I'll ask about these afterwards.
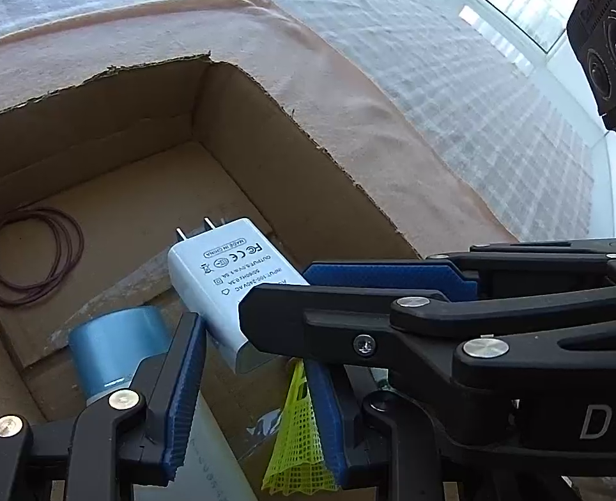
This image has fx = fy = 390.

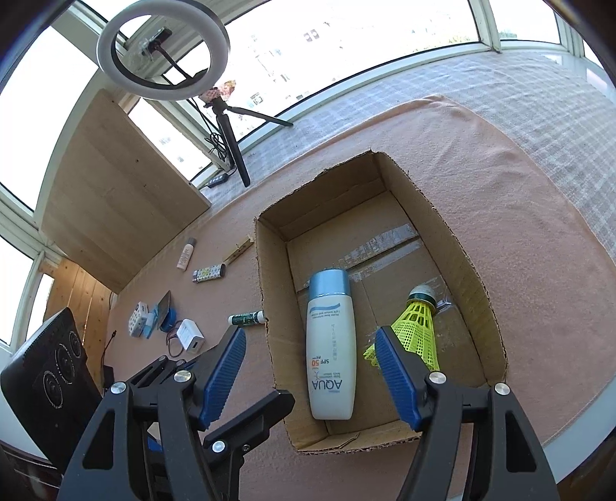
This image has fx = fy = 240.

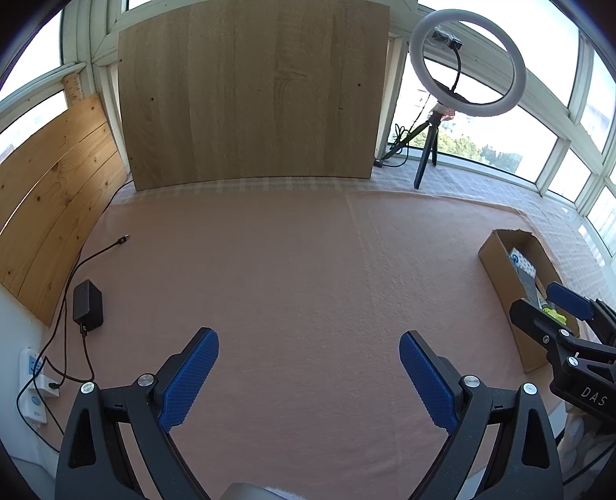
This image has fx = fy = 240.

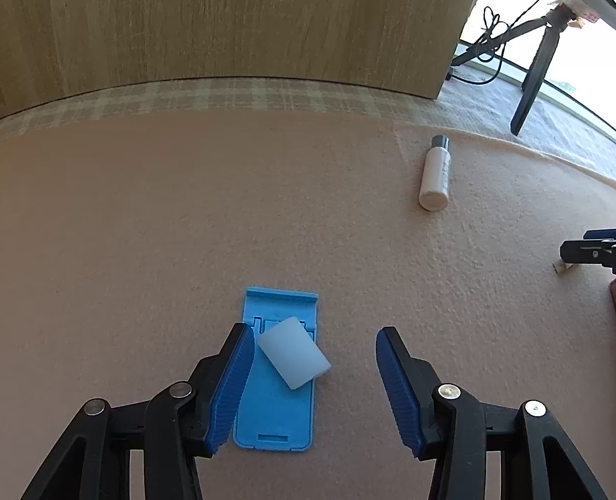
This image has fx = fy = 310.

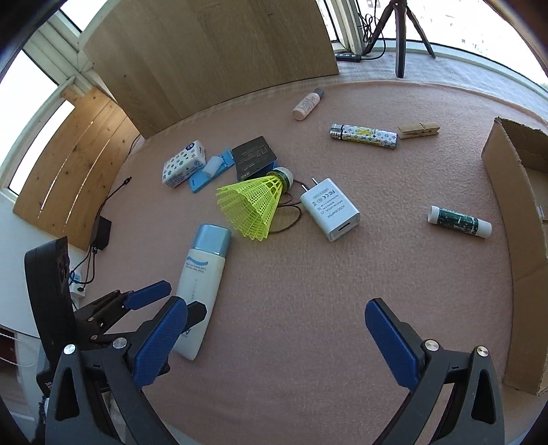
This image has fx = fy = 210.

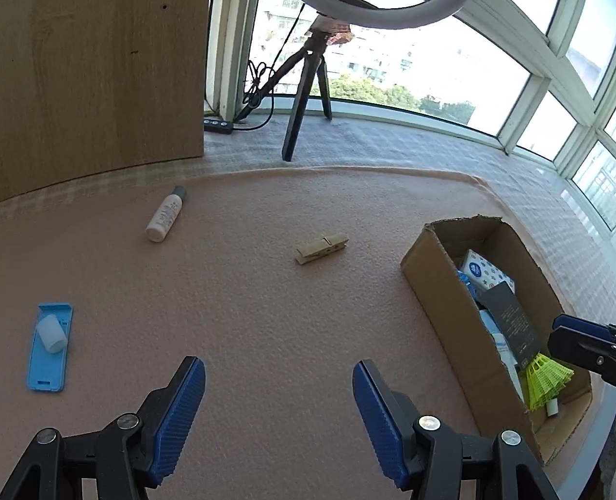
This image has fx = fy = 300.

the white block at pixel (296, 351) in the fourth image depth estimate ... 14.1cm
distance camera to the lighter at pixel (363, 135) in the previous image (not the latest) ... 20.0cm
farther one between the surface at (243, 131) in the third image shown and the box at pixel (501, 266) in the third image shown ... the surface at (243, 131) in the third image shown
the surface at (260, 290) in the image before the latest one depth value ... 19.1cm
